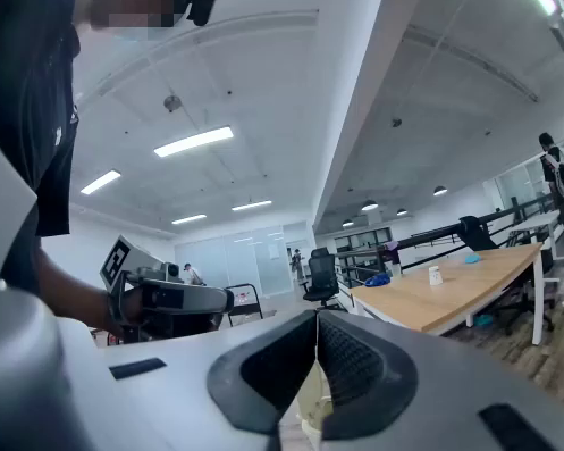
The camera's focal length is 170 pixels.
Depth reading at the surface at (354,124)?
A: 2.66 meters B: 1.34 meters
B
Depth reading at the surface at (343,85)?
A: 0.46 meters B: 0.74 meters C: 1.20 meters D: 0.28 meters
C
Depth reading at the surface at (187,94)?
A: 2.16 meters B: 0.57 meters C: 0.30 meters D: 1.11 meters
A
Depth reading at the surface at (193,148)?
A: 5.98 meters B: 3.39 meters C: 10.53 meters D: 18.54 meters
B
